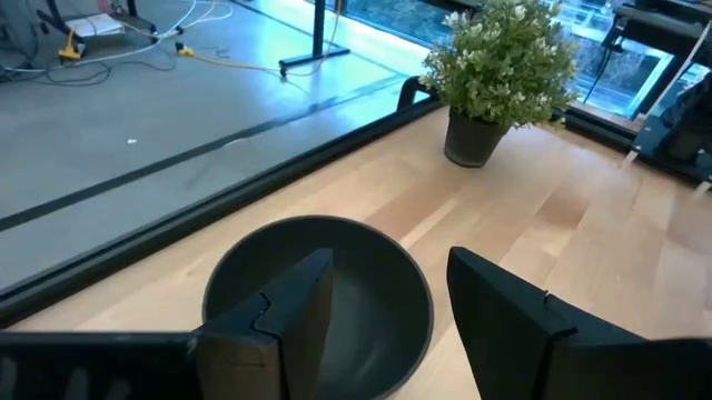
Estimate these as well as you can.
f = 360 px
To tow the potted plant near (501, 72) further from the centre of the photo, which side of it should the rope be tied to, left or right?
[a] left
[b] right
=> [b]
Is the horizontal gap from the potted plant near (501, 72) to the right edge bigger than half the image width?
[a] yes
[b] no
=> [b]
